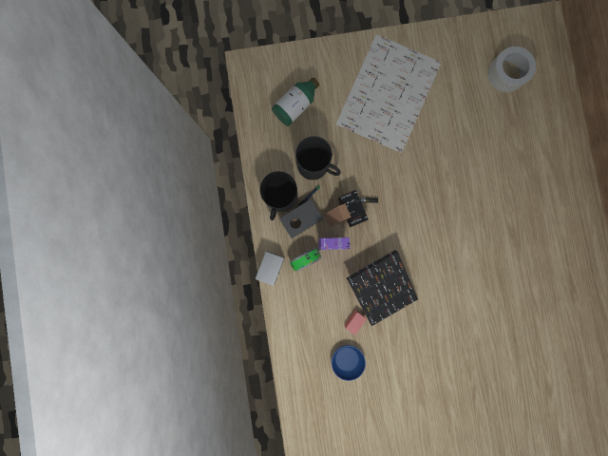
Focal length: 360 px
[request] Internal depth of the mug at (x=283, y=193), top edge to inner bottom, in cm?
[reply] ~9.2 centimetres
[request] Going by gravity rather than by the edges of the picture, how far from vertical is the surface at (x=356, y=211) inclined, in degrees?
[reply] ~90 deg
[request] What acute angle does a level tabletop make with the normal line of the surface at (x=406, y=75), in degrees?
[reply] ~90 deg
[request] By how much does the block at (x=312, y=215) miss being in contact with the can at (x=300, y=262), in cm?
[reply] ~5.3 centimetres
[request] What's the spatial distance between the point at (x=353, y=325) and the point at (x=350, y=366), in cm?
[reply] ~12.5 centimetres
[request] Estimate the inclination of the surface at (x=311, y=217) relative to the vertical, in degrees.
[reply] ~90 deg
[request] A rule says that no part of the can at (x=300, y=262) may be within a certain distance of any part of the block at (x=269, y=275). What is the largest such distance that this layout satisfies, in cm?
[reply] ~1.7 centimetres
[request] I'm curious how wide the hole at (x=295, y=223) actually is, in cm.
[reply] ~3.1 centimetres
